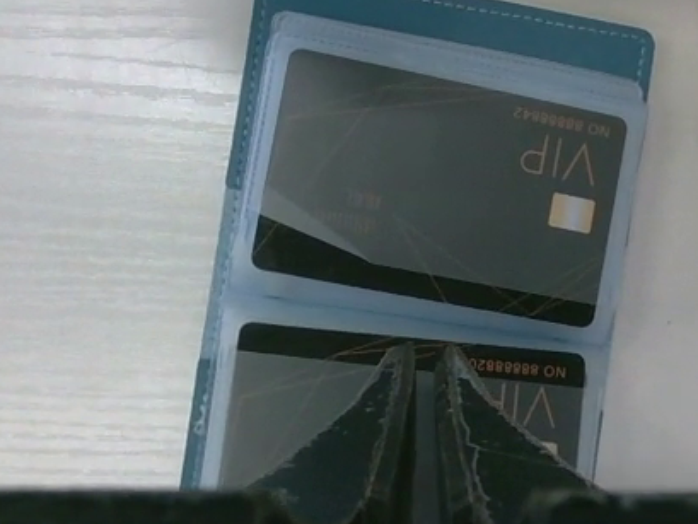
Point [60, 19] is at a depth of 0.191 meters.
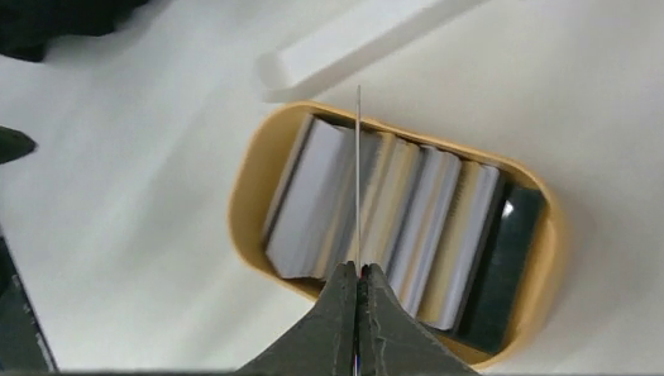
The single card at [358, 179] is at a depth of 0.291 meters.
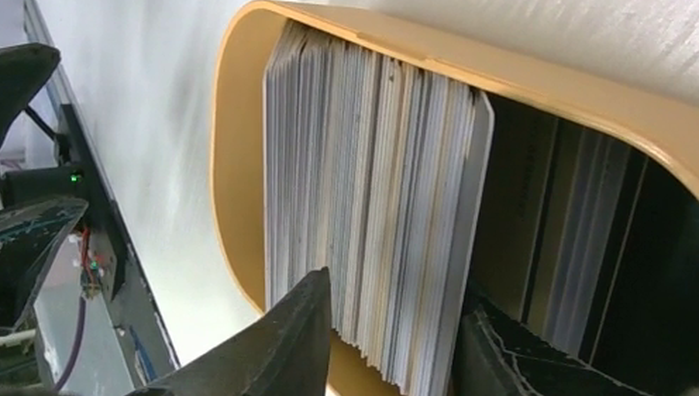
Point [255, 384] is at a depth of 0.080 meters.
